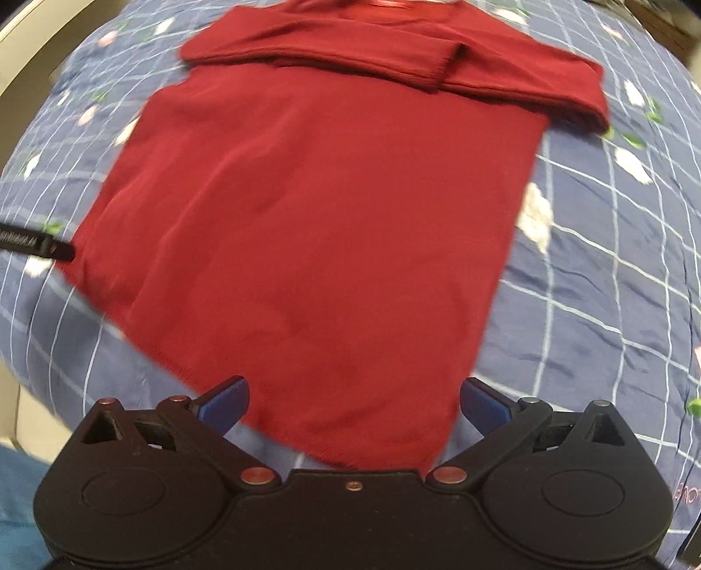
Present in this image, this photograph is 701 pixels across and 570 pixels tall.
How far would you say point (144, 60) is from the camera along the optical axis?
1.159 feet

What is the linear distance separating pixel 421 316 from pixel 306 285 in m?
0.072

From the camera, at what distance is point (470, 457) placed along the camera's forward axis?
0.204ft

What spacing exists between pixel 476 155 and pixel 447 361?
156 mm

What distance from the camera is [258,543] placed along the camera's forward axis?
39mm

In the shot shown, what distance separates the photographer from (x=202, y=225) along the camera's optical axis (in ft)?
0.714

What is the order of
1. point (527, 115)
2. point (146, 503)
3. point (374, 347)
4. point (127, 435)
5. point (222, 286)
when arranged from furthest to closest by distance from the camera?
1. point (527, 115)
2. point (222, 286)
3. point (374, 347)
4. point (127, 435)
5. point (146, 503)

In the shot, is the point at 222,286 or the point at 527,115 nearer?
the point at 222,286

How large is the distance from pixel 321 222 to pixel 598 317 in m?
0.207

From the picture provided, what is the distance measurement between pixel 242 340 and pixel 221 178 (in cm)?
12.9

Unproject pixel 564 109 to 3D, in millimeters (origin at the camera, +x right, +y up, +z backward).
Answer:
(196, 180, -220)

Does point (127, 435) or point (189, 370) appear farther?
point (189, 370)

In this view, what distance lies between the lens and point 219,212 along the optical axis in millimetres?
220

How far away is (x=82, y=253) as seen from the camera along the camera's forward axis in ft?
0.758

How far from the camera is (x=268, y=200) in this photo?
22.1 cm

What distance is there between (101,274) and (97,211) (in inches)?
3.07

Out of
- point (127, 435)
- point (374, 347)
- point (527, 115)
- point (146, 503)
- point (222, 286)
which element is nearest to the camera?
point (146, 503)

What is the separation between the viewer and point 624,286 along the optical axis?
19.0 centimetres

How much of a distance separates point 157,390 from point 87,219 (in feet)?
0.656

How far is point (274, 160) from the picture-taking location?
229mm

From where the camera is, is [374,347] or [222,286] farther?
[222,286]

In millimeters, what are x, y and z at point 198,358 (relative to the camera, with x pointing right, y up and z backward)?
(-102, -36, -194)

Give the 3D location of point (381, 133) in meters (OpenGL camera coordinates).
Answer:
(0.020, 0.132, -0.231)
